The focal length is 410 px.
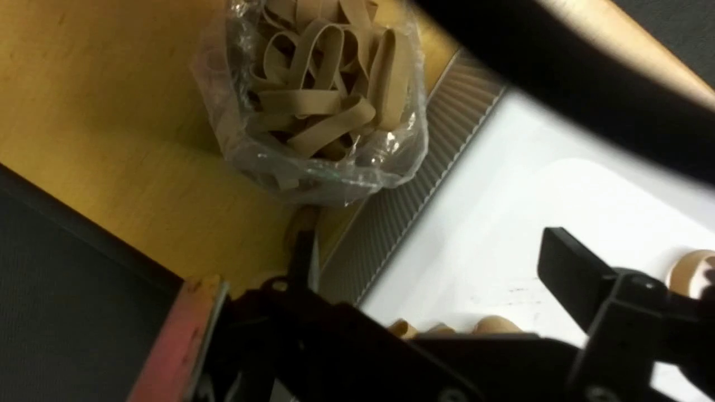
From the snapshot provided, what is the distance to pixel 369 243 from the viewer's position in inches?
12.39

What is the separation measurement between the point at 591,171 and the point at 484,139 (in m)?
0.067

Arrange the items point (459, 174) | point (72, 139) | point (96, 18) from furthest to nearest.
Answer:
point (72, 139) → point (96, 18) → point (459, 174)

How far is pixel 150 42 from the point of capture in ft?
1.233

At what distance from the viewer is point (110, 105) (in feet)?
1.295

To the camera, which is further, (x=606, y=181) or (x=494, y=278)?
(x=494, y=278)

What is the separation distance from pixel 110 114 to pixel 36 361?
31.2 cm

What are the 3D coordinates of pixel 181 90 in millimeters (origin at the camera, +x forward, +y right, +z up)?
(387, -166, 106)

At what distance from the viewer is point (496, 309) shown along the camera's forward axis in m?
0.266

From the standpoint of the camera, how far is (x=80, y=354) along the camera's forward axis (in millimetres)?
471

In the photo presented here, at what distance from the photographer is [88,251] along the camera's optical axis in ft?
1.474

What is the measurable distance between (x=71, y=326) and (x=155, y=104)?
0.907ft

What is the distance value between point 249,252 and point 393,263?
0.227 metres

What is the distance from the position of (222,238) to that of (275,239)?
0.056 m

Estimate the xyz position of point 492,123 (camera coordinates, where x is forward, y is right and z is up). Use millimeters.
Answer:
(222, 73, 43)

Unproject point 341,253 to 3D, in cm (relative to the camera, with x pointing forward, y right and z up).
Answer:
(39.4, -1.6, -4.9)

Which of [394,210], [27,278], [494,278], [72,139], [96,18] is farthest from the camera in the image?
[27,278]

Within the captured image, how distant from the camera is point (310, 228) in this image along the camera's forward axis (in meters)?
0.423

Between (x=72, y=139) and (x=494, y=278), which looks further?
(x=72, y=139)

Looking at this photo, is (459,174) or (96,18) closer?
(459,174)

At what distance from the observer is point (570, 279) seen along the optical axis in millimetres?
139

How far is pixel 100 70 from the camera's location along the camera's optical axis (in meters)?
0.386

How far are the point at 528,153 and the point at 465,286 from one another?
9.1cm
